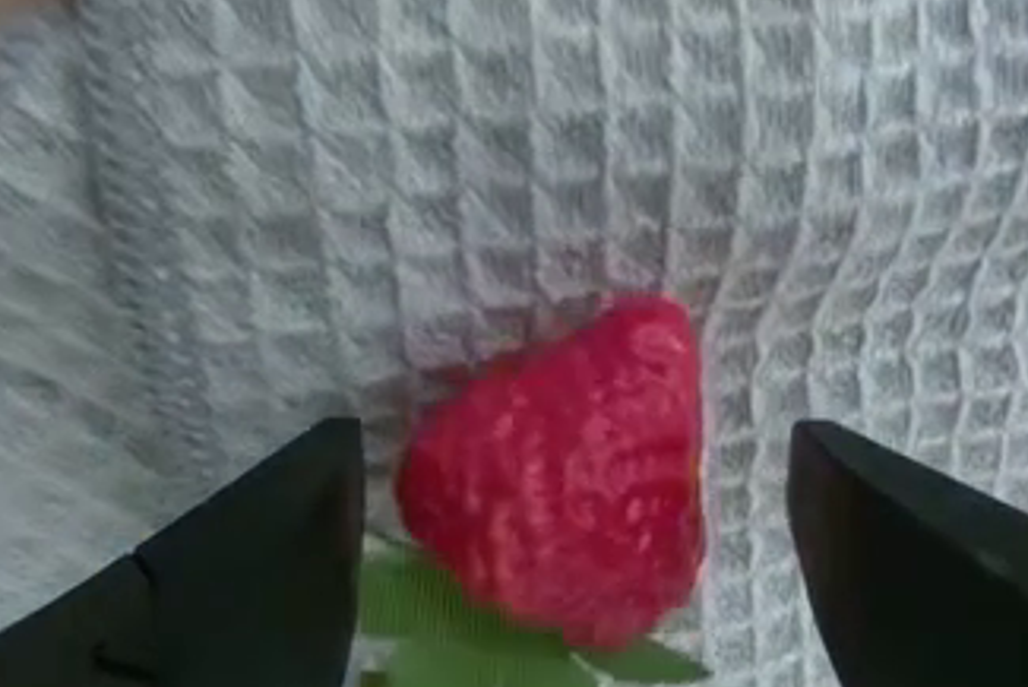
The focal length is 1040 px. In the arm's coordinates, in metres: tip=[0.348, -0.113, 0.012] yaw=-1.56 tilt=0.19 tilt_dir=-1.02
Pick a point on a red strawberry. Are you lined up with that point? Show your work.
Red strawberry: pixel (551, 470)
Going straight down, the gripper lands at: (592, 445)
Offset right in the picture: about -0.005 m
Offset up in the picture: about -0.002 m
Picture right, in the arm's axes = (cos(yaw), sin(yaw)) = (cos(-1.56), sin(-1.56)) = (0.011, -1.000)
Picture up, in the arm's axes = (-sin(yaw), cos(yaw)) = (1.000, 0.011)
Move = offset right * picture right + offset up * picture up = -0.005 * (0.011, -1.000) + (-0.002) * (1.000, 0.011) = (-0.002, 0.005) m
Target = tip + move = (0.348, -0.113) + (-0.002, 0.005) = (0.346, -0.108) m
Distance to move = sqrt((-0.002)^2 + 0.005^2) = 0.005 m
Lined up (within 0.02 m)? 0.005 < 0.02, so yes
